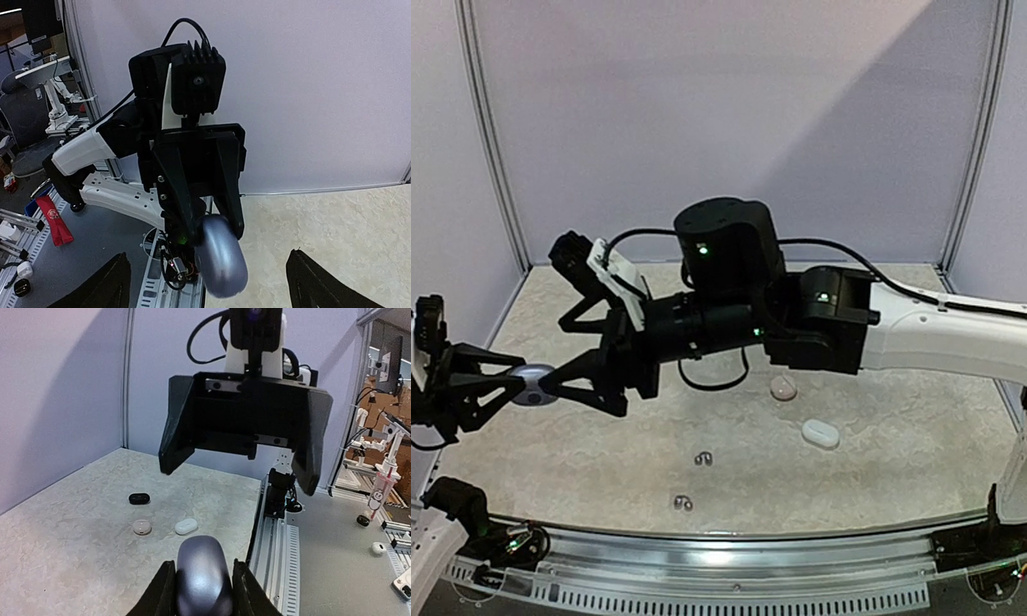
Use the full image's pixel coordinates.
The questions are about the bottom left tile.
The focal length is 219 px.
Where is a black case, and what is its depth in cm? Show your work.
Pixel: (140, 498)
Endpoints: (128, 499), (150, 499)
Apparent span = 150 − 128 = 22 px
Physical span ≈ 6.7 cm
Distance = focal length × physical span / apparent span = 219 × 6.7 / 22 = 66.7 cm
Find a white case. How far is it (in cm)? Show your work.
Pixel: (186, 525)
Endpoints: (175, 532), (197, 521)
Apparent span = √((197 − 175)² + (532 − 521)²) = 25 px
Physical span ≈ 6.5 cm
Distance = focal length × physical span / apparent span = 219 × 6.5 / 25 = 56.9 cm
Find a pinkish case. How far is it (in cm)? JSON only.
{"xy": [142, 527], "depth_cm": 54.1}
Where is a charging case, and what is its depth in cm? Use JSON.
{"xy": [204, 574], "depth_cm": 8.6}
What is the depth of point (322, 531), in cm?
59.7
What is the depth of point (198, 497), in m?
0.73
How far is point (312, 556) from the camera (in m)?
0.50
